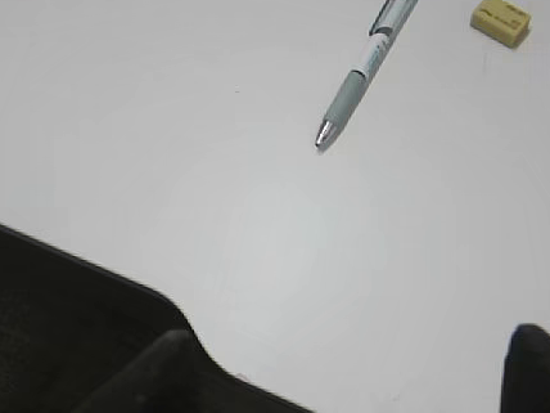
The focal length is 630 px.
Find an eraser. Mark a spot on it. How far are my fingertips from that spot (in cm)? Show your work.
Where the fingertips would meet: pixel (354, 376), depth ≈ 12.1 cm
Eraser: pixel (500, 18), depth ≈ 39.7 cm
Ahead = object depth - fingertip depth = 39.7 - 12.1 = 27.6 cm
Right of the fingertips ≈ 8.9 cm
Down from the fingertips ≈ -16.7 cm
Distance = sqrt(ahead^2 + right^2 + down^2) = sqrt(27.6^2 + 8.9^2 + (-16.7)^2) = 33.5 cm
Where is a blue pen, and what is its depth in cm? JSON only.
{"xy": [365, 66], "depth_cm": 38.3}
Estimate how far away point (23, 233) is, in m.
0.34
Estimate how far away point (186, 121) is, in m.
0.37
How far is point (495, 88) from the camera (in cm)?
38.8
